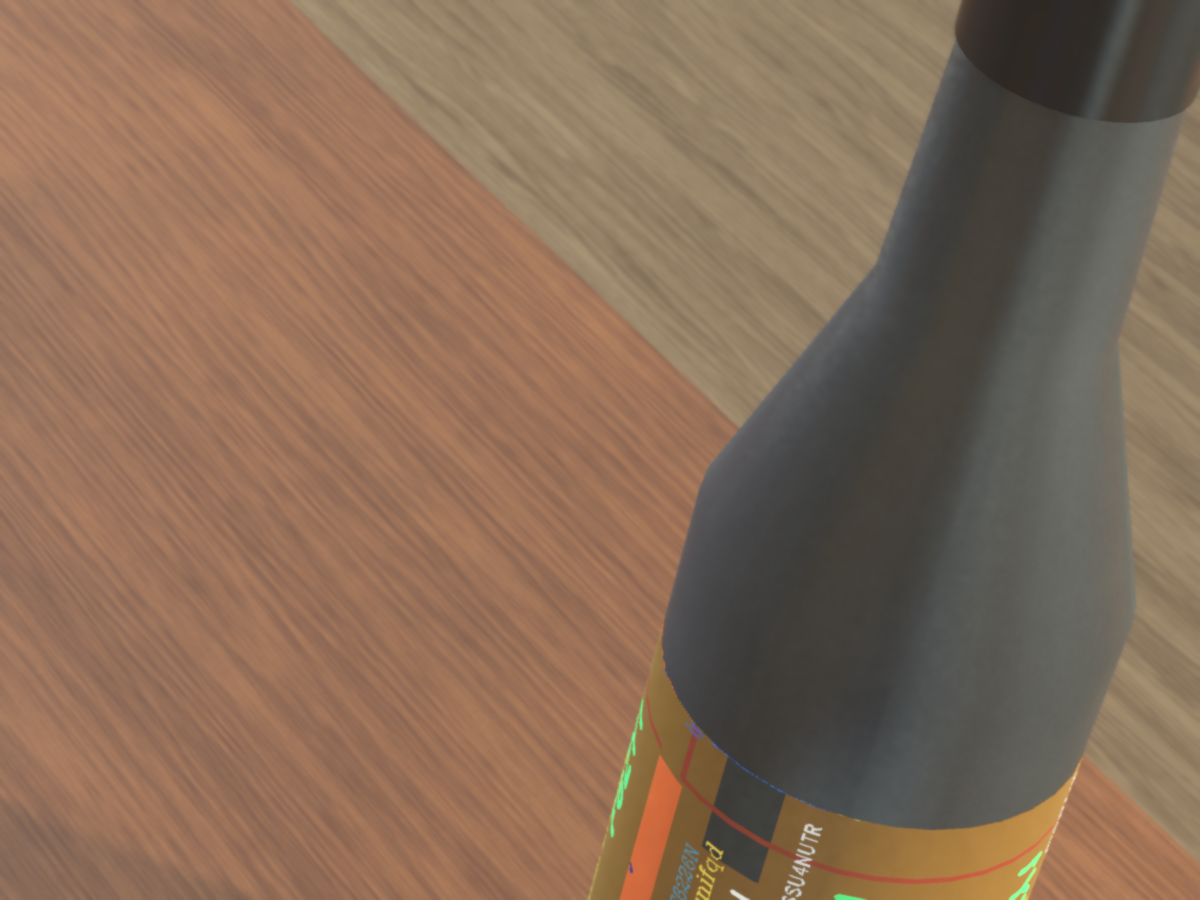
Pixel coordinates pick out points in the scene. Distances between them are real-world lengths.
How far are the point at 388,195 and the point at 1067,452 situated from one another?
35.2cm

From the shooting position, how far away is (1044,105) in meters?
0.367

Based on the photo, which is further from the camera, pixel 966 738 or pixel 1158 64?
pixel 966 738

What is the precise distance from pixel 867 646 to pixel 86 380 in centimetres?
28.7

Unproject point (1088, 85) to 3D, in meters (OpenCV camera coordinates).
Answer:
(0.056, -0.042, 0.364)

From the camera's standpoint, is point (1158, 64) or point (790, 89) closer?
point (1158, 64)

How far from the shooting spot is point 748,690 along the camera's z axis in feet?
1.348

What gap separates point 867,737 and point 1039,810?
3.3cm

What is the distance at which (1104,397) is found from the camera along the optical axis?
15.61 inches

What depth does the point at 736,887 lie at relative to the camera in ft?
1.398

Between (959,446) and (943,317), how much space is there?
0.016m

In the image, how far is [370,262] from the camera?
0.701 m

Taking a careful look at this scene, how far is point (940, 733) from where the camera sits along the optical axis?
1.324 ft

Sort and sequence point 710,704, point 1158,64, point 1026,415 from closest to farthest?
point 1158,64, point 1026,415, point 710,704

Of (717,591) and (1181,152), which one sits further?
(1181,152)

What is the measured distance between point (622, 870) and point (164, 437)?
220mm

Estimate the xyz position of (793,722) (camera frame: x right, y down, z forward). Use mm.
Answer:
(25, 35, 408)

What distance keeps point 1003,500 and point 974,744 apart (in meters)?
0.034

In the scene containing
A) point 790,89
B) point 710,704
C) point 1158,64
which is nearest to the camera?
point 1158,64

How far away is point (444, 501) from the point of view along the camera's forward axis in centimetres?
63.8

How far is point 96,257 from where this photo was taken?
68.3 cm

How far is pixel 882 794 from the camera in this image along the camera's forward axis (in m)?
0.410

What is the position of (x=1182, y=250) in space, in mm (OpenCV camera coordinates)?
(387, -132, 2114)
